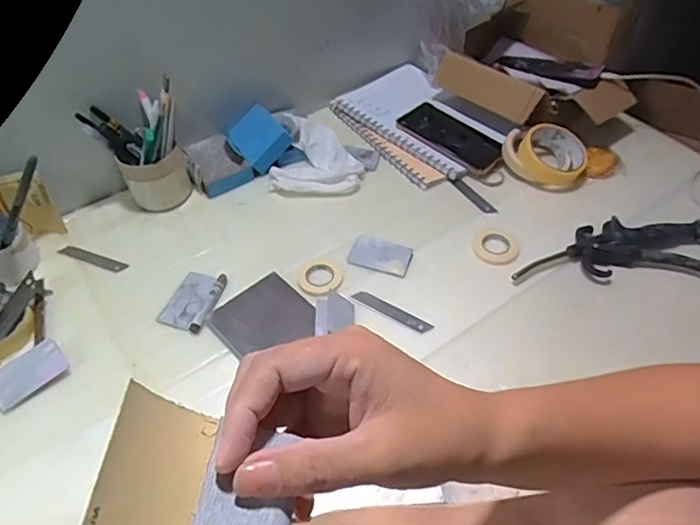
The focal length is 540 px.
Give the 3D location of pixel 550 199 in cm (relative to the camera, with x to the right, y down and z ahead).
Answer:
(26.8, -8.4, 72.9)

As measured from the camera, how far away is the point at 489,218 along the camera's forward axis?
70.8cm

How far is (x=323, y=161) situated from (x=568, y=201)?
1.118ft

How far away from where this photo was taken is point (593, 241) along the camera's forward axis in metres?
0.652

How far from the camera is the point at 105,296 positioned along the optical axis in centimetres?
65.0

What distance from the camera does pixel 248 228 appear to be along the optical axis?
0.713m

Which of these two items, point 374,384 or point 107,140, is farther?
point 107,140

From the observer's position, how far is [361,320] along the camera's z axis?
2.006 feet

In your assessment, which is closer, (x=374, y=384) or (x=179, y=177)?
(x=374, y=384)

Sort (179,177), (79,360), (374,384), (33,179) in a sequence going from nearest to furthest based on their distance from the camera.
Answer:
(374,384) < (79,360) < (33,179) < (179,177)

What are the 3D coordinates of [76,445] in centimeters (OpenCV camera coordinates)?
(-26.7, 17.9, 53.2)

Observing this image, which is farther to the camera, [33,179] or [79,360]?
[33,179]

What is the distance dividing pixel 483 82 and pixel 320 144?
0.253m

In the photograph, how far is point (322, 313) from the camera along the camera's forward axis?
23.73 inches

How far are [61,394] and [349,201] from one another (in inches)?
16.04

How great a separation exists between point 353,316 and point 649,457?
36.3cm

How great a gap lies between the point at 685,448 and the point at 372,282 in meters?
0.401

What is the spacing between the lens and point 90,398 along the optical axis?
55.7 cm

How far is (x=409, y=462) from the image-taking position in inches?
8.25

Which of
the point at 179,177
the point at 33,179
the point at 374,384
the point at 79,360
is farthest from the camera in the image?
the point at 179,177

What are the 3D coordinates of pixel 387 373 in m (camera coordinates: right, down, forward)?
(0.015, 0.045, 0.222)

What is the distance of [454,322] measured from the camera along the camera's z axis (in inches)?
23.88

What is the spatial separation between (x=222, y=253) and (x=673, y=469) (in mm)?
530
